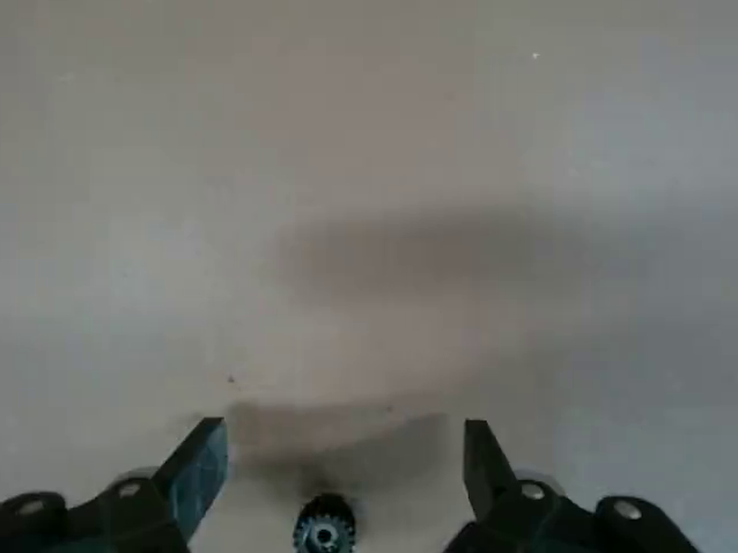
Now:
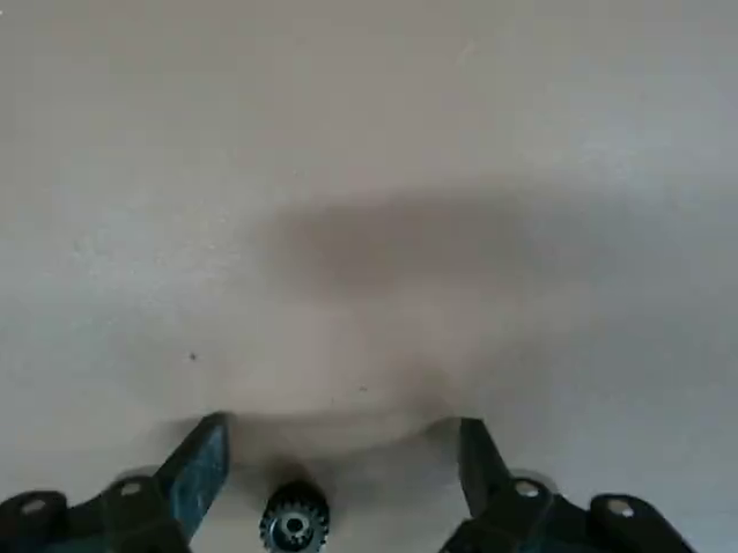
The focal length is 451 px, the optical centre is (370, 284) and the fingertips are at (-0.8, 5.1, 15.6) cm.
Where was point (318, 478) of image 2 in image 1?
[344, 491]
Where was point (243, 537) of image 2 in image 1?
[277, 545]
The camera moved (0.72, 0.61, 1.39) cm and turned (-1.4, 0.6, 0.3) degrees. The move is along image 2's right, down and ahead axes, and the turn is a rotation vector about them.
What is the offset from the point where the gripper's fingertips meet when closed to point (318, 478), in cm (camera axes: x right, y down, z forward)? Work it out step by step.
Match in image 1: (344, 491)
Lens distortion: small
With the camera's turn undone = (344, 491) rotated by (1.4, -0.6, -0.3) degrees = (341, 478)
Shift in x = 341 − 318 = 23 px
Pixels from centre = 341 − 370 = -29 px
Depth = (focal length × move right − pixels from centre × move ahead) / shift = (451 × 0.72 − (-29) × 1.39) / 23 = (324.72 − (-40.31)) / 23 = 365.03 / 23 = 15.9 cm
Right of the camera = (x − centre x) × depth / focal length = (318 − 370) × 15.9 / 451 = -1.8 cm
Down from the camera = (y − centre y) × depth / focal length = (478 − 284) × 15.9 / 451 = 6.8 cm
From the fingertips = (right, down, depth) − fingertips = (-1.8, 6.8, 15.9) − (-0.8, 5.1, 15.6) = (-1.0, 1.7, 0.3) cm
Is that point where the fingertips would close? no
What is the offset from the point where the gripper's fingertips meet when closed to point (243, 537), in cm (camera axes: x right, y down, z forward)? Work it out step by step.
Match in image 1: (277, 545)
Lens distortion: small
With the camera's turn undone = (277, 545) rotated by (1.4, -0.6, -0.3) degrees = (275, 532)
Shift in x = 275 − 243 = 32 px
Pixels from centre = 275 − 370 = -95 px
Depth = (focal length × move right − pixels from centre × move ahead) / shift = (451 × 0.72 − (-95) × 1.39) / 32 = (324.72 − (-132.05)) / 32 = 456.77 / 32 = 14.3 cm
Right of the camera = (x − centre x) × depth / focal length = (243 − 370) × 14.3 / 451 = -4.0 cm
Down from the camera = (y − centre y) × depth / focal length = (537 − 284) × 14.3 / 451 = 8.0 cm
From the fingertips = (right, down, depth) − fingertips = (-4.0, 8.0, 14.3) − (-0.8, 5.1, 15.6) = (-3.2, 2.9, -1.3) cm
Is that point where the fingertips would close? no
